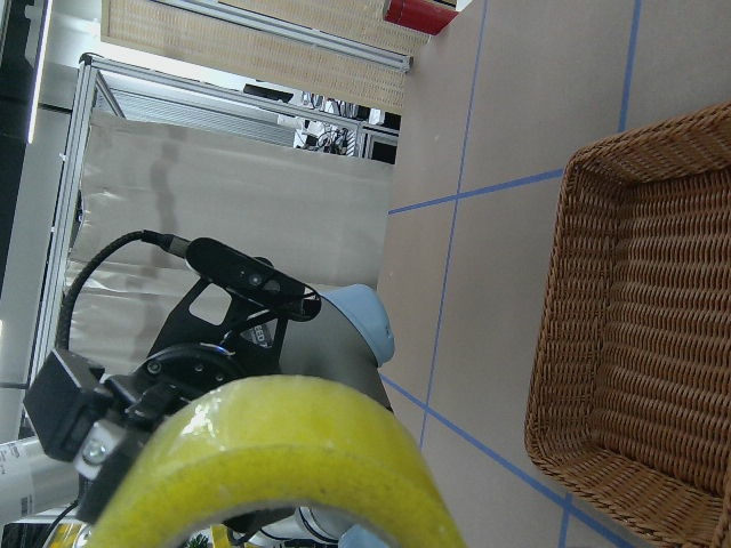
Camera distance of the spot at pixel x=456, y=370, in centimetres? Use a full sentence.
Looking through the camera, the spot at pixel x=456, y=370 is about 89.9 cm away.
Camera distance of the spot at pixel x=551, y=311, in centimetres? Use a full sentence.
Looking through the camera, the spot at pixel x=551, y=311 is about 57.3 cm away.
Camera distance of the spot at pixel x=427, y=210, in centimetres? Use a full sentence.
Looking through the camera, the spot at pixel x=427, y=210 is about 111.6 cm away.
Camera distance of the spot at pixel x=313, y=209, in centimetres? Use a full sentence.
Looking through the camera, the spot at pixel x=313, y=209 is about 185.0 cm away.
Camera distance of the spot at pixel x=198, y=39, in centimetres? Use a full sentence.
Looking through the camera, the spot at pixel x=198, y=39 is about 156.6 cm away.
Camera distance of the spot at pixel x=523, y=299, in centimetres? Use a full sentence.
Looking through the camera, the spot at pixel x=523, y=299 is about 74.1 cm away.
